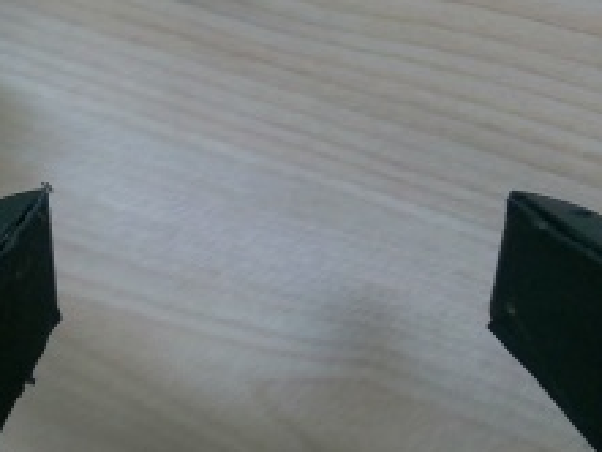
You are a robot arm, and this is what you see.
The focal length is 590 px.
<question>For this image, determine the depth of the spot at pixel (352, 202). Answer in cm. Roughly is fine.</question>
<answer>15 centimetres</answer>
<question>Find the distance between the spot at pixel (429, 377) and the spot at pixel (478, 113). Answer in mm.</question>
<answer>68 millimetres</answer>
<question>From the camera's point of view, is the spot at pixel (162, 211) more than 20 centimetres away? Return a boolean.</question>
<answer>false</answer>
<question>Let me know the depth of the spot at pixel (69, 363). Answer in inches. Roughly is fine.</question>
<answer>5 inches</answer>
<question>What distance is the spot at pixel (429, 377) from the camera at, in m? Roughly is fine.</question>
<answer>0.14 metres</answer>
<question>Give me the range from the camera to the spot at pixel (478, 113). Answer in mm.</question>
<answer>159 millimetres</answer>
